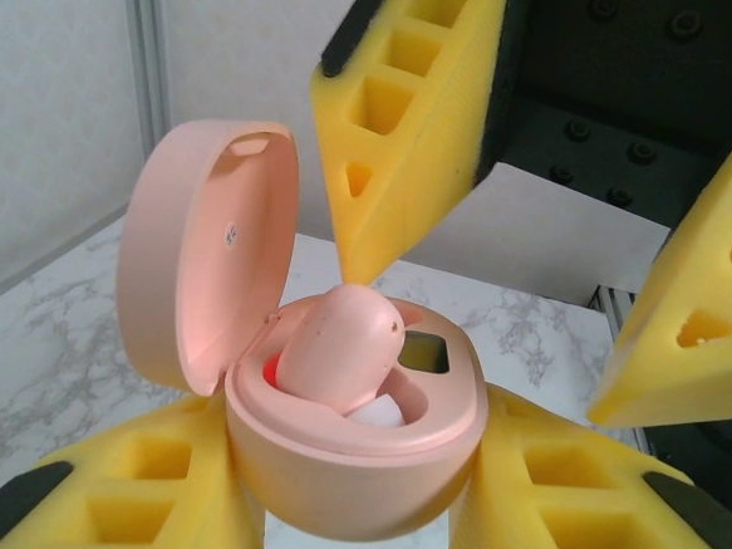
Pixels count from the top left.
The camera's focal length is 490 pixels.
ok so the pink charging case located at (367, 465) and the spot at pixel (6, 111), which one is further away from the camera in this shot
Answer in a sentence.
Between the pink charging case located at (367, 465) and the spot at pixel (6, 111), the one lying at greater depth is the spot at pixel (6, 111).
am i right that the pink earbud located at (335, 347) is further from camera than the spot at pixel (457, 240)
No
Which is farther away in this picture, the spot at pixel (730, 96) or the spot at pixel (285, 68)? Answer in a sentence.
When the spot at pixel (730, 96) and the spot at pixel (285, 68) are compared by camera distance, the farther is the spot at pixel (285, 68).
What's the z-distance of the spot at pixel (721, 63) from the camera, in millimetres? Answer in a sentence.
From the look of it, the spot at pixel (721, 63) is 99 millimeters from the camera.
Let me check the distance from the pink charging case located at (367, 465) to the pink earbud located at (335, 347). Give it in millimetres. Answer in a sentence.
As the crow flies, the pink charging case located at (367, 465) to the pink earbud located at (335, 347) is 16 millimeters.
